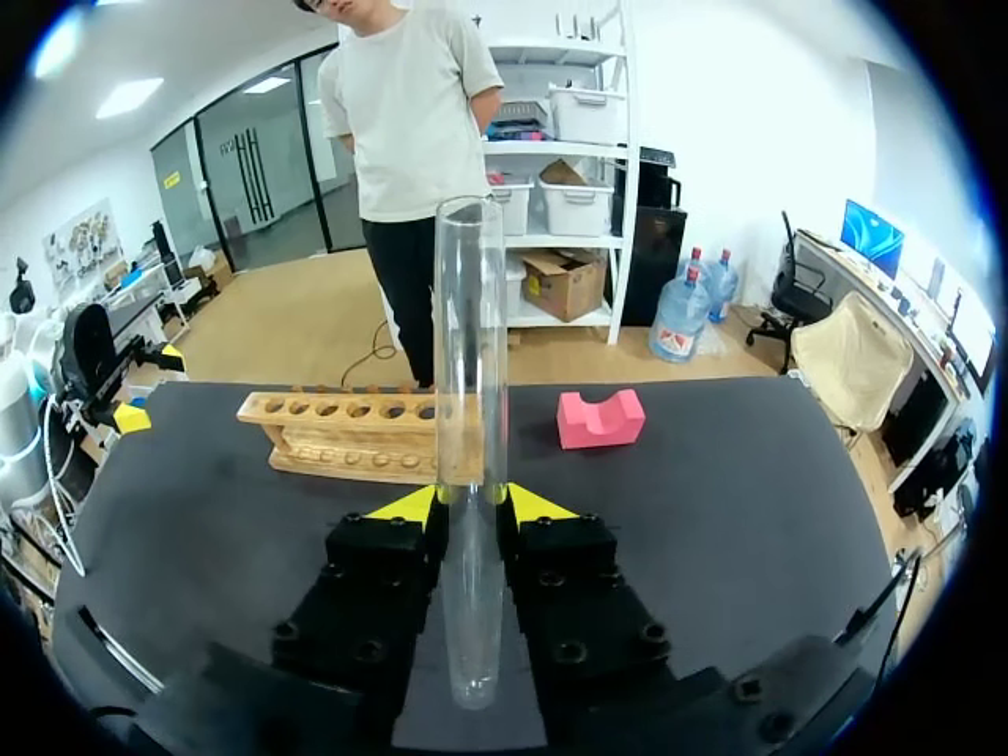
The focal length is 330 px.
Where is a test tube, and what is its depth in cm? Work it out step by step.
Location: (470, 315)
Edge pixels: (438, 453), (506, 453)
Span in the image = 506 - 438 = 68 px
Actual span ≈ 2.0 cm
Depth = focal length * actual span / span in the image = 330 * 2.0 / 68 = 9.7 cm
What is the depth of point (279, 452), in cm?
30.4
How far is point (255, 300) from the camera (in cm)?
248.3
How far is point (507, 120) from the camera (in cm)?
113.0
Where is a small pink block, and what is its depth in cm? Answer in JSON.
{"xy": [610, 424], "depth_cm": 30.8}
